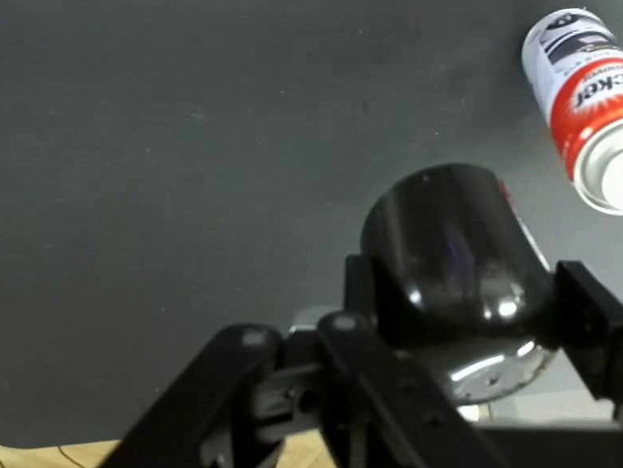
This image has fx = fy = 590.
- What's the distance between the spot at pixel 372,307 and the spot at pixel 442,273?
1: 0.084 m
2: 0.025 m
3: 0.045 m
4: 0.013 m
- 2
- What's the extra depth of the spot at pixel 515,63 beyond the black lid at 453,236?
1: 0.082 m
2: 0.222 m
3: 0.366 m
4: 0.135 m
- 2
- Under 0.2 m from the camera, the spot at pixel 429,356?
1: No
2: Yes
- 2
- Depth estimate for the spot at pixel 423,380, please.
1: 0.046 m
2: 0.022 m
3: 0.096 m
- 3
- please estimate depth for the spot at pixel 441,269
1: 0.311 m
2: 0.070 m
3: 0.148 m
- 3
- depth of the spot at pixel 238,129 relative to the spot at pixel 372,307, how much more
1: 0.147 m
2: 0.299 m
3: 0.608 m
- 2
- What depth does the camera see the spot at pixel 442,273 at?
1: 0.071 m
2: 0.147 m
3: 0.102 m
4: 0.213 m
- 2
